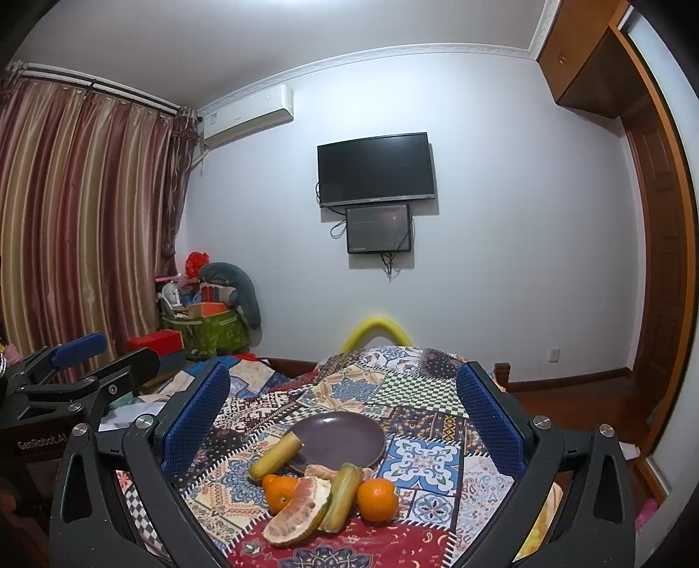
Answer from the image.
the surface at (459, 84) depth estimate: 1.31 meters.
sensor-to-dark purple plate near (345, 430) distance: 0.49 meters.
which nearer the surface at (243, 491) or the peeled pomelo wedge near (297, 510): The peeled pomelo wedge near (297, 510).
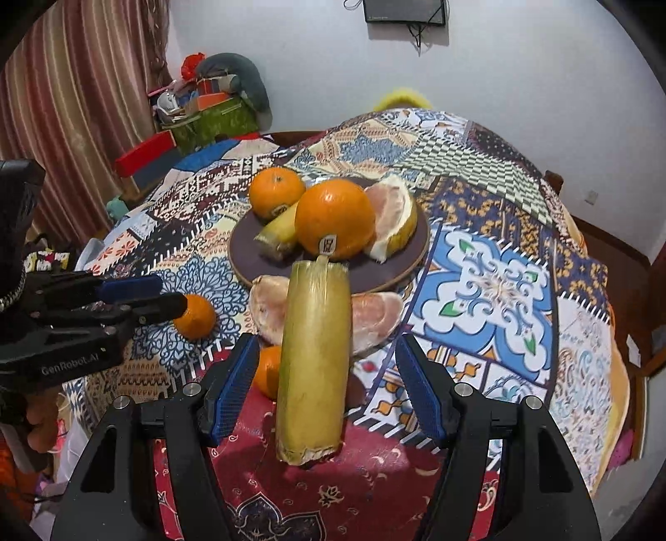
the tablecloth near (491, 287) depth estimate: 0.18 meters.
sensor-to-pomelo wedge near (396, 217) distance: 0.21 meters.
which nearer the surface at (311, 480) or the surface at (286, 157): The surface at (311, 480).
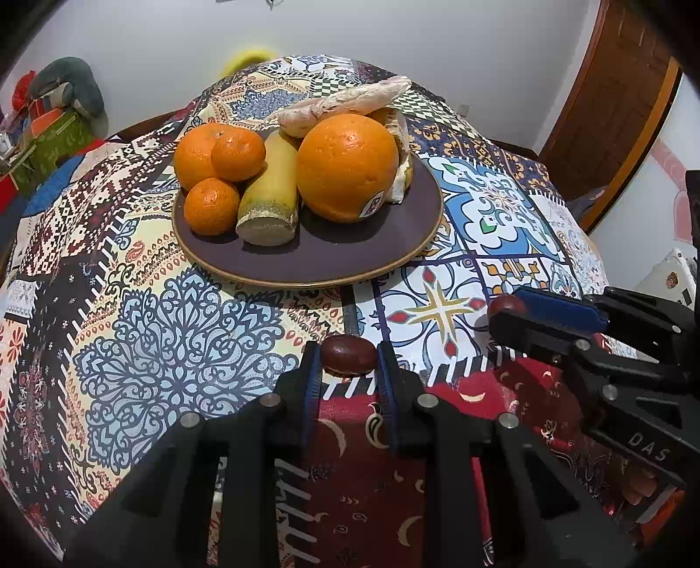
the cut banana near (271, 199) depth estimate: 0.13 meters.
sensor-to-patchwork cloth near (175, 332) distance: 0.12 meters.
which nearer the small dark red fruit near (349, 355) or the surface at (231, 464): The surface at (231, 464).
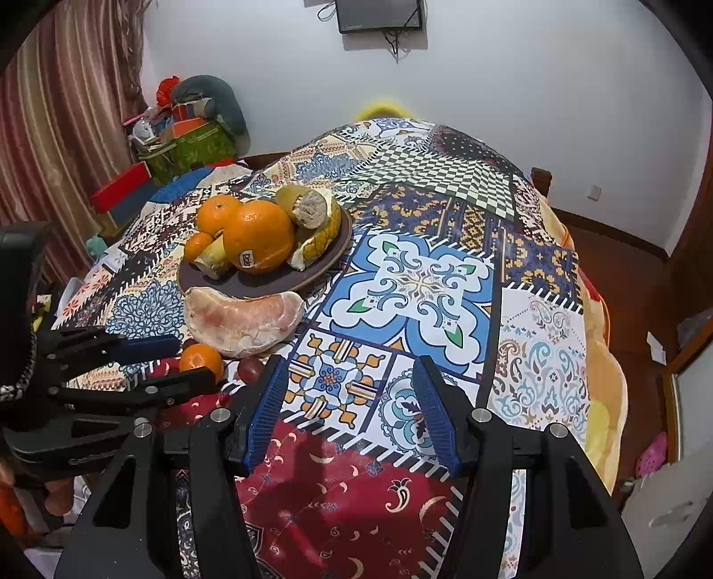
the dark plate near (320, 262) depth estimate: 0.25 meters.
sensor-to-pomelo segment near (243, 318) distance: 0.19 meters.
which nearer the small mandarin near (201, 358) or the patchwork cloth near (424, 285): The small mandarin.
